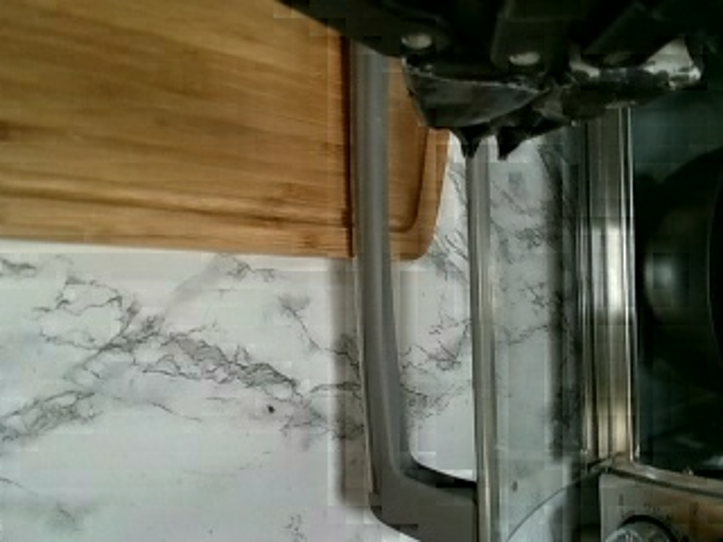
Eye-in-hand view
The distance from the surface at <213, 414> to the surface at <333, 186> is 12 centimetres.
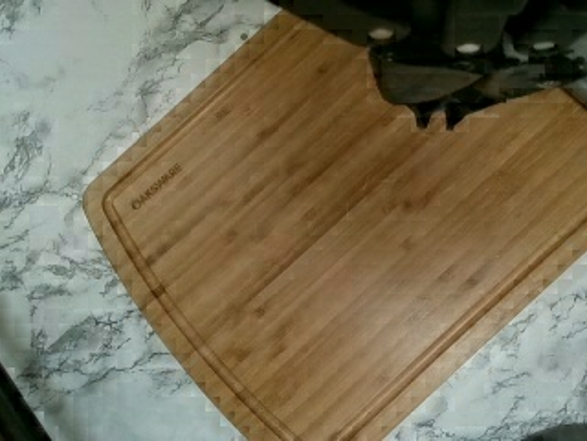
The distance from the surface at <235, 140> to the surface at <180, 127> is 5 centimetres.
